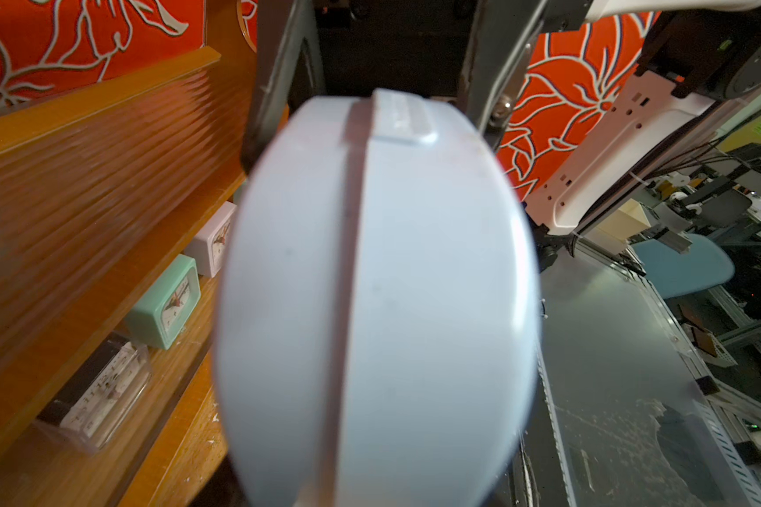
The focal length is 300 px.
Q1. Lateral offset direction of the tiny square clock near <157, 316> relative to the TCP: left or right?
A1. left

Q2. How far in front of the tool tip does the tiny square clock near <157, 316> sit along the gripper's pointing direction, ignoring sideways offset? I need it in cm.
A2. 11.9 centimetres

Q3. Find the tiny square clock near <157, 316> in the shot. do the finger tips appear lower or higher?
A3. lower

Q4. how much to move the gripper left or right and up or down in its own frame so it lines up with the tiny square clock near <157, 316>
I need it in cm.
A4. left: 14.9 centimetres, down: 7.1 centimetres

